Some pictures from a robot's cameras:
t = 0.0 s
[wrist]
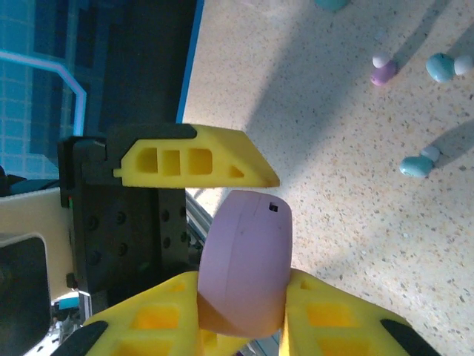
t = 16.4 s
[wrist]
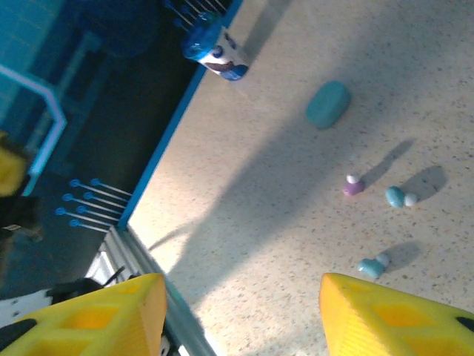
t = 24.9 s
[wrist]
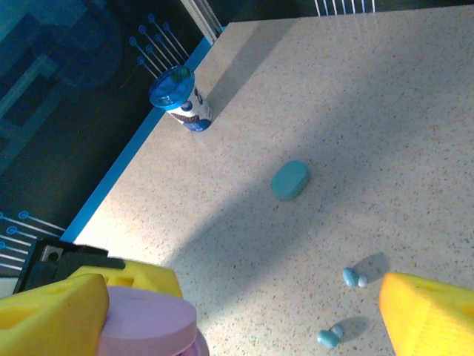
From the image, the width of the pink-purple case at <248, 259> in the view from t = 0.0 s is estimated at 0.025 m.
